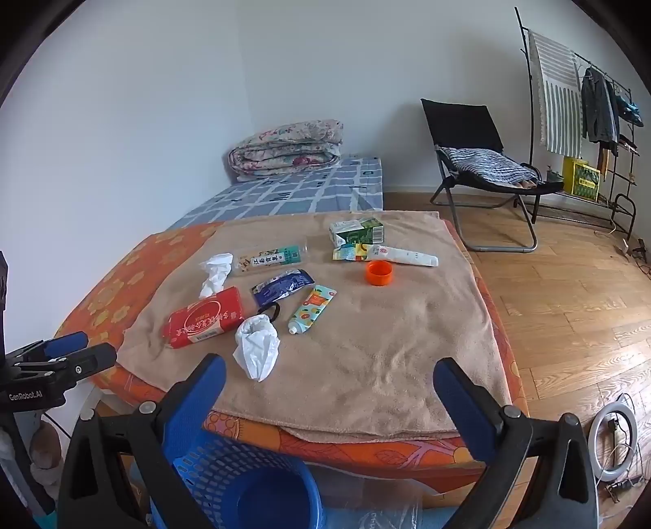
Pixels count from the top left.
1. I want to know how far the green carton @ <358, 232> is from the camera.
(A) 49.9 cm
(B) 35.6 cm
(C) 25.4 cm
A
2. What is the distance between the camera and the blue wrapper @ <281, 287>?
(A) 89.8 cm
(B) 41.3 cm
B
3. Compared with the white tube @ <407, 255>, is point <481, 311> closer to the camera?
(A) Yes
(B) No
A
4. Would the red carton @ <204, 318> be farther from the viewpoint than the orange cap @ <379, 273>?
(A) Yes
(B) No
B
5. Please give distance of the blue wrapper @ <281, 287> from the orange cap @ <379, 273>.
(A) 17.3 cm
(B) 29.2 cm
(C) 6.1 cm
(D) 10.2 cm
A
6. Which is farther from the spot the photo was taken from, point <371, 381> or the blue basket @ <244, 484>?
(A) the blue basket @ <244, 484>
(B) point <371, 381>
A
